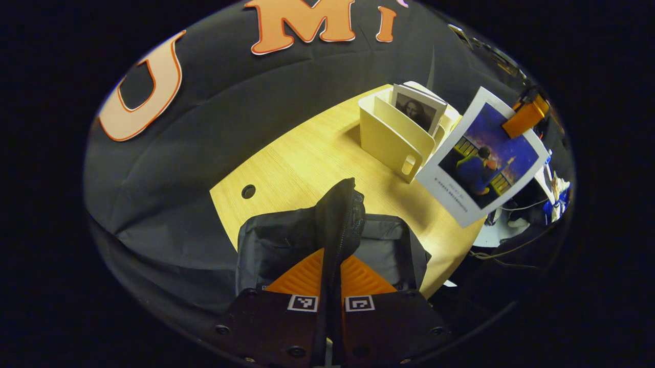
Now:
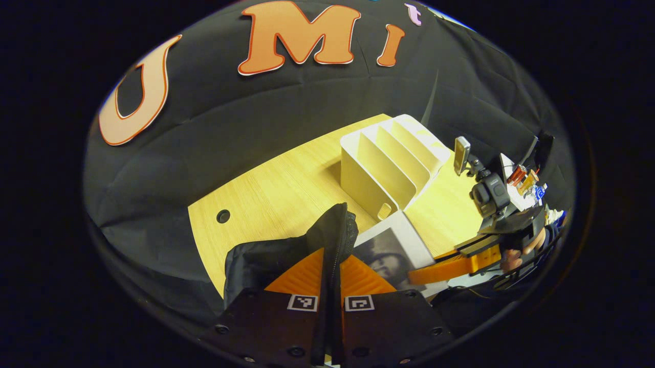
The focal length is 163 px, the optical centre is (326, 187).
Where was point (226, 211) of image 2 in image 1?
[251, 186]
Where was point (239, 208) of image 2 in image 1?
[264, 181]
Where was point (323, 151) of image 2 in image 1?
[338, 118]
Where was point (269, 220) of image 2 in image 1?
[298, 186]
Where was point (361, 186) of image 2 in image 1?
[383, 144]
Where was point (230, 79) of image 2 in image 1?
[243, 60]
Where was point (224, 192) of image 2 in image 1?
[245, 169]
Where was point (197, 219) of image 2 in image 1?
[221, 200]
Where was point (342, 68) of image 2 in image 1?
[346, 44]
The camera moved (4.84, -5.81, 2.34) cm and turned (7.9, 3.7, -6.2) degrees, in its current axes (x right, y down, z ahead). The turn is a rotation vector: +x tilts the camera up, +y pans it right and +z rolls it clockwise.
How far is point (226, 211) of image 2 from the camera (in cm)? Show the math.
Match in image 1: (251, 186)
Lens distortion: too large to triangulate
Estimated depth ≈ 47.2 cm
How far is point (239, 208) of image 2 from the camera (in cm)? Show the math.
Match in image 1: (264, 181)
Lens distortion: too large to triangulate
Estimated depth ≈ 48.3 cm
